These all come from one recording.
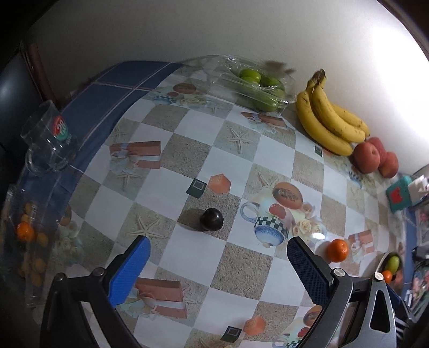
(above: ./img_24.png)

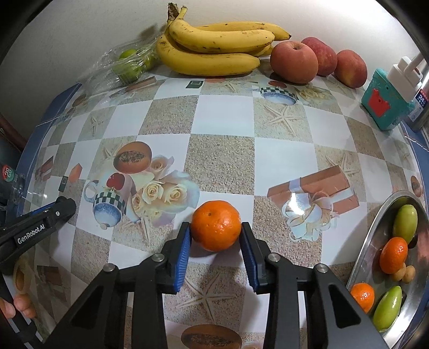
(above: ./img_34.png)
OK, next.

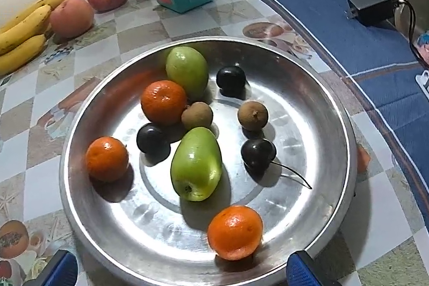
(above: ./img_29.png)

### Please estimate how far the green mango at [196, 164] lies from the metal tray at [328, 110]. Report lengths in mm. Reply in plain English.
roughly 119 mm

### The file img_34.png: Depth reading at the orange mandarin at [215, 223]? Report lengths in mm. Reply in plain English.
Close to 103 mm.

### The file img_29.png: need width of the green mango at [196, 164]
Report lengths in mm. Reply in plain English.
Around 35 mm across.

